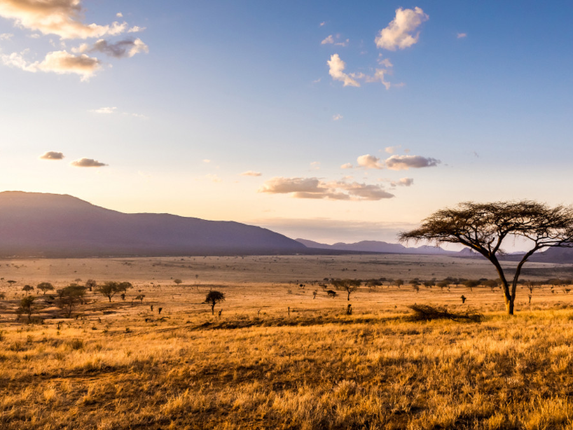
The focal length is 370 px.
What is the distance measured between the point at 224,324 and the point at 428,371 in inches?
801

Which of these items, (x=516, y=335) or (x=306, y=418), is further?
(x=516, y=335)

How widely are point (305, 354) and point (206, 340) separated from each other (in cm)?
767

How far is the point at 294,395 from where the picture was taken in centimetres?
855

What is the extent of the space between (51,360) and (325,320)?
1658 centimetres

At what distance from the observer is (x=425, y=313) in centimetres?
2308

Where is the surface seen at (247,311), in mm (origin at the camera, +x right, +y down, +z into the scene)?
(-4086, 10442, 40279)

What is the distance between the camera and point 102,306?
53663mm

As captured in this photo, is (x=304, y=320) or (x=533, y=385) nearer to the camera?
(x=533, y=385)

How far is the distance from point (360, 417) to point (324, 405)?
102 centimetres

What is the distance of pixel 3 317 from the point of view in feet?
141

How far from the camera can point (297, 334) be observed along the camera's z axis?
19006 millimetres

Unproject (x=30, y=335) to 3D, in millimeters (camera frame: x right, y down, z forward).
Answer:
(-15540, 7446, 24322)

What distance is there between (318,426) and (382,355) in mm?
5457

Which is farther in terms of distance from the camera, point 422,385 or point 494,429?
point 422,385

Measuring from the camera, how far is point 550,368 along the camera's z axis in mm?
8783

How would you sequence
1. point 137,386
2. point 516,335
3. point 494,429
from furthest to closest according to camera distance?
1. point 516,335
2. point 137,386
3. point 494,429

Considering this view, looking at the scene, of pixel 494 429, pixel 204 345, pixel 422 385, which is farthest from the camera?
pixel 204 345

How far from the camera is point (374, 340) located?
1525cm

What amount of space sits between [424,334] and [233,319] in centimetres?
1774

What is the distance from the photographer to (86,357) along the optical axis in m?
15.0

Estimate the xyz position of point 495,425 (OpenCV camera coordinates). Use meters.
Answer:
(3.67, 3.69, 6.12)

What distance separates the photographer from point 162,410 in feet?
27.6
